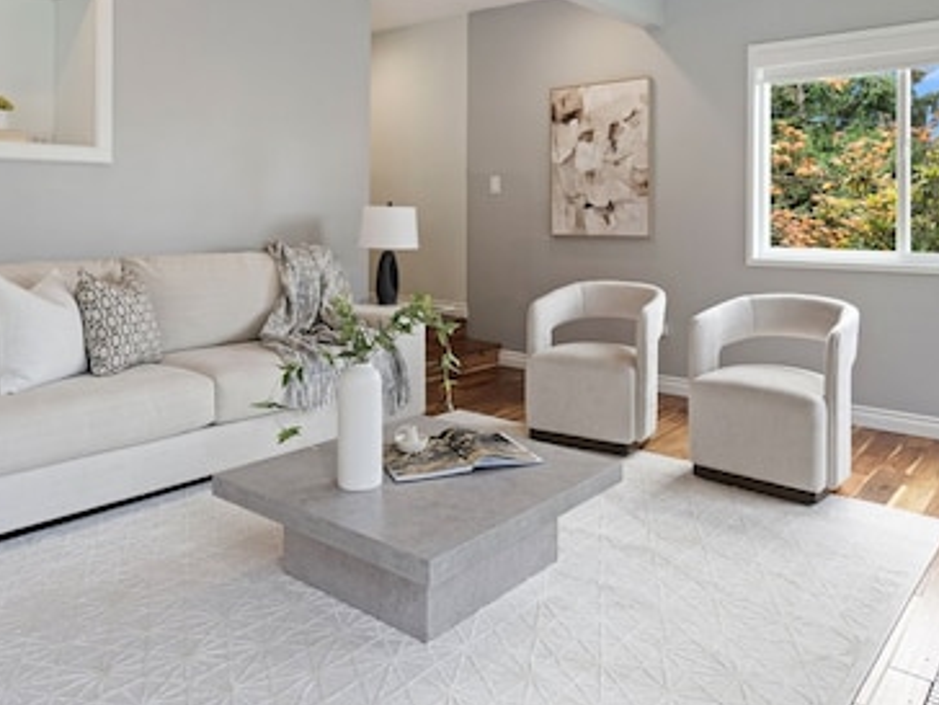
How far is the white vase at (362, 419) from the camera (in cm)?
217.4
